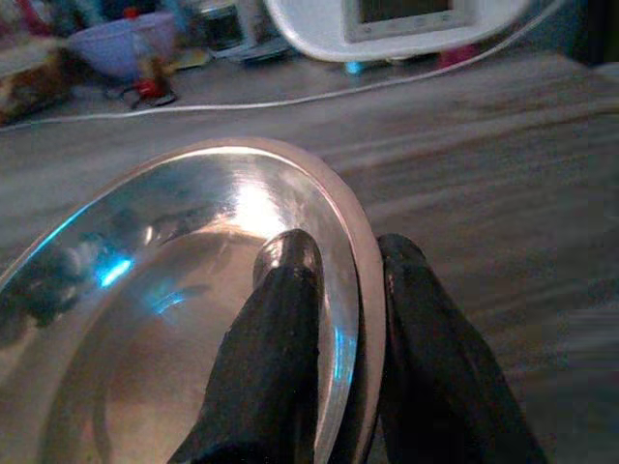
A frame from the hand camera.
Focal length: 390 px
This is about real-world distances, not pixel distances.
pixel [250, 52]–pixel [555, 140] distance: 0.36m
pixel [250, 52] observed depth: 0.46m
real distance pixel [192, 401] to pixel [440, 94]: 0.26m
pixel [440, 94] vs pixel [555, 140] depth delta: 0.08m
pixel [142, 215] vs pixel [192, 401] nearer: pixel [192, 401]
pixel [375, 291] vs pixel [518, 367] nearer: pixel [375, 291]
